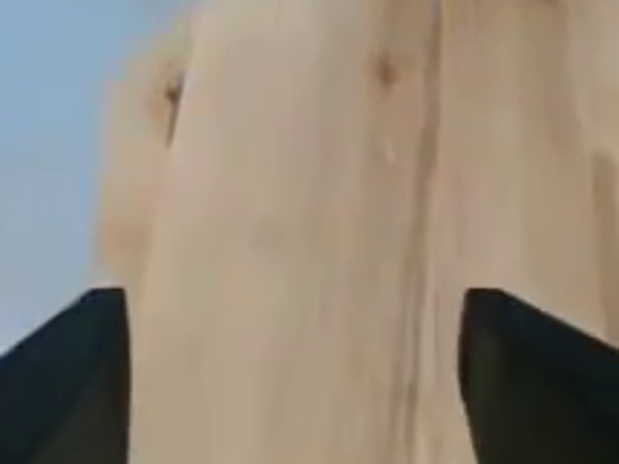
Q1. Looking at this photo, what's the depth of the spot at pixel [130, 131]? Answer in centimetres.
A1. Roughly 41.0 centimetres.

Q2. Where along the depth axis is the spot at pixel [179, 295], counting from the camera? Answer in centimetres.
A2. It's about 38.4 centimetres away.

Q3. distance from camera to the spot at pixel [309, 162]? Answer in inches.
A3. Looks like 17.3 inches.

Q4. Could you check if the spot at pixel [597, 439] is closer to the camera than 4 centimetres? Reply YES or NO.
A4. NO

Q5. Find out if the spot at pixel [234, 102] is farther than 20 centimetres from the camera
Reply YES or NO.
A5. YES

